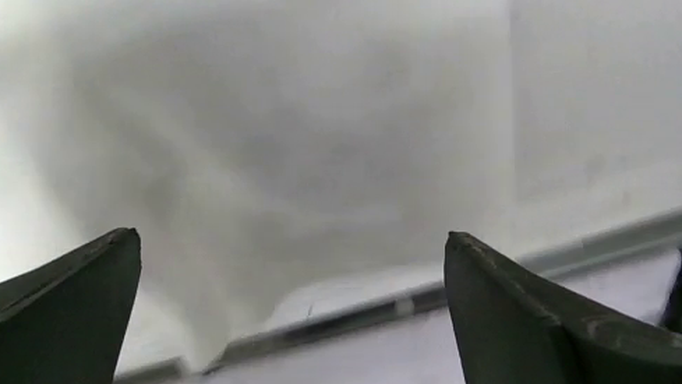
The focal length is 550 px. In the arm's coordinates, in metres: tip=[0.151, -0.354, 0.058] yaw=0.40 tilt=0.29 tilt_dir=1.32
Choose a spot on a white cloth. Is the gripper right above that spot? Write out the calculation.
White cloth: at (265, 50)
Where the gripper would land: (271, 157)
Offset right in the image ≈ 0.000 m
Offset up in the image ≈ 0.038 m
Image right, in the arm's axes = (cos(yaw), sin(yaw)) = (cos(0.40), sin(0.40)) = (0.921, 0.389)
Image up, in the arm's axes = (-sin(yaw), cos(yaw)) = (-0.389, 0.921)
Move = offset right × image right + offset up × image up = 0.000 × (0.921, 0.389) + 0.038 × (-0.389, 0.921) = (-0.015, 0.035) m
New position = tip + move = (0.151, -0.354) + (-0.015, 0.035) = (0.136, -0.319) m
Distance to move = √((-0.015)² + 0.035²) = 0.038 m
Lined up (within 0.02 m)? 0.038 ≥ 0.02, so no
